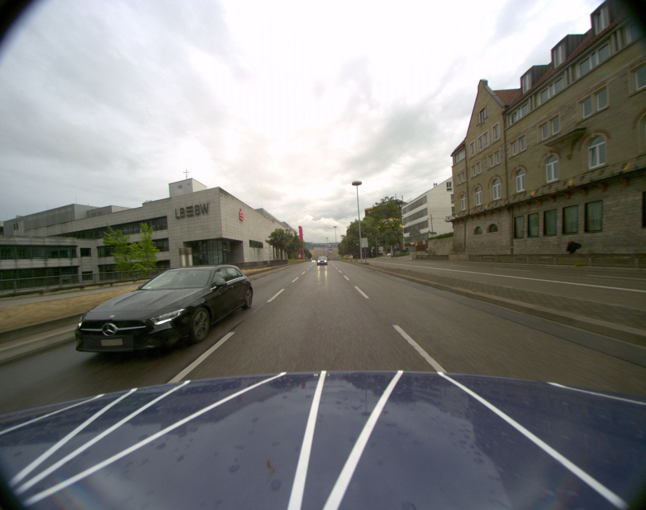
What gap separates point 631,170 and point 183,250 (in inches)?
1710

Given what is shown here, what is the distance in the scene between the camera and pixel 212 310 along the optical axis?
4.74m

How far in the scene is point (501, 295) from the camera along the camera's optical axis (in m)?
7.05

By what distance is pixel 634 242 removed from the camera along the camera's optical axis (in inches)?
588

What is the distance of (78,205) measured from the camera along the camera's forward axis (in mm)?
47588

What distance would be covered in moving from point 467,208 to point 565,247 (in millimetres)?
14732

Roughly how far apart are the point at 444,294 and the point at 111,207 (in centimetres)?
6203

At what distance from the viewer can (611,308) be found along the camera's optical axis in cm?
574

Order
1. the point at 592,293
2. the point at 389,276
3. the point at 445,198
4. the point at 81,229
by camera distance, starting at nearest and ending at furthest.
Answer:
the point at 592,293, the point at 389,276, the point at 81,229, the point at 445,198

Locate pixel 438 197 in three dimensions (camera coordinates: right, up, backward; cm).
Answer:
(2996, 1577, -5965)

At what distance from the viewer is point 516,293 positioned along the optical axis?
725 cm

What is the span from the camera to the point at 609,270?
42.4 feet

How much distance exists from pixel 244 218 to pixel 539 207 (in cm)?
4137

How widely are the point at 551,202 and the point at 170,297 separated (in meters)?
28.9

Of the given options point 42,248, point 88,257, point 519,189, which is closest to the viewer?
point 519,189

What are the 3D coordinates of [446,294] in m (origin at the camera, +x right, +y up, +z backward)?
(4.62, -1.38, -8.56)

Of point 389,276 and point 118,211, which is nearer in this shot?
point 389,276

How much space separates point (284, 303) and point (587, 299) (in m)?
9.43

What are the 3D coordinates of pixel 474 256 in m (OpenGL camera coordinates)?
(16.76, 0.08, -25.35)

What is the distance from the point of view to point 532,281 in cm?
1068

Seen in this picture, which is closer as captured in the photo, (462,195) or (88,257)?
(462,195)

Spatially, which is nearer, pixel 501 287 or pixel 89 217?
pixel 501 287

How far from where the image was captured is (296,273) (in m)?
22.1
